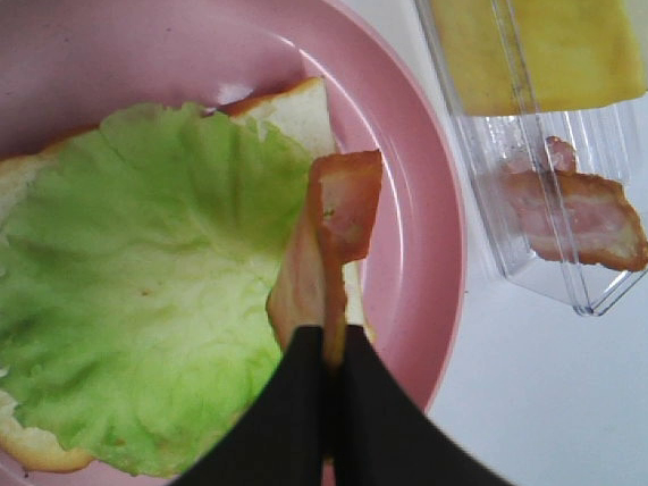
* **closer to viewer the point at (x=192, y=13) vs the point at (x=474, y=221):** point at (x=192, y=13)
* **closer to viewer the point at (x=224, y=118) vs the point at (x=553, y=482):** point at (x=224, y=118)
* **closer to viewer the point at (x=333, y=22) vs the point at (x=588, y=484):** point at (x=333, y=22)
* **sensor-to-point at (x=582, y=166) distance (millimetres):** 317
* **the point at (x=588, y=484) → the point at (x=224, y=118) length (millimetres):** 327
